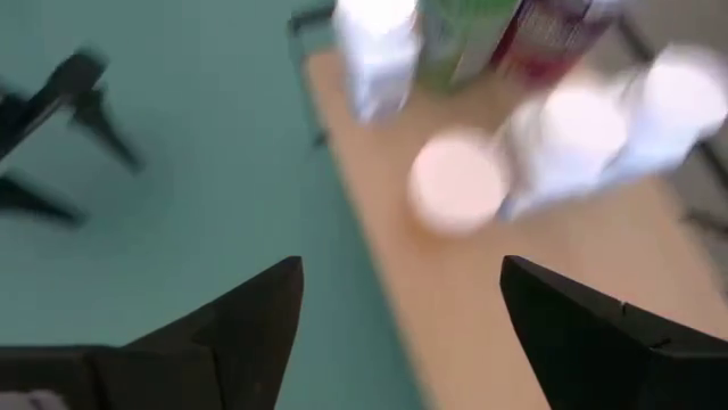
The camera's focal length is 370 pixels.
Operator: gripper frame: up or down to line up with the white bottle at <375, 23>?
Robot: up
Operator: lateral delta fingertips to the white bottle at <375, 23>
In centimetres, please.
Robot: left 0.6
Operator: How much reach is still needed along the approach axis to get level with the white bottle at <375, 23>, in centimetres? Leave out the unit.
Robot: 9.7
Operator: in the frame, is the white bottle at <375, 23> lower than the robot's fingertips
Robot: no
